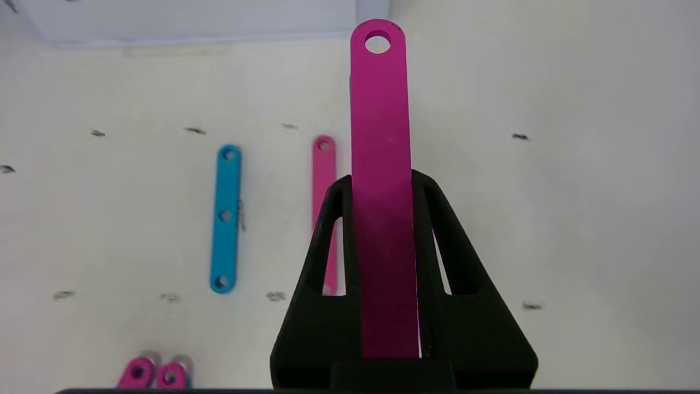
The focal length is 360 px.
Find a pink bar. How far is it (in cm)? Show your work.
Position in the image: (380, 163)
Edge pixels: (352, 191), (412, 188)
Span in the image = √((412 - 352)² + (191 - 188)²) = 60 px
Physical span ≈ 2.1 cm
Distance from the camera = focal length × physical span / span in the image = 360 × 2.1 / 60 = 12.6 cm
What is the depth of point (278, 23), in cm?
31.3
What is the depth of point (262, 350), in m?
0.25
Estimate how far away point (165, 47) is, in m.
0.33
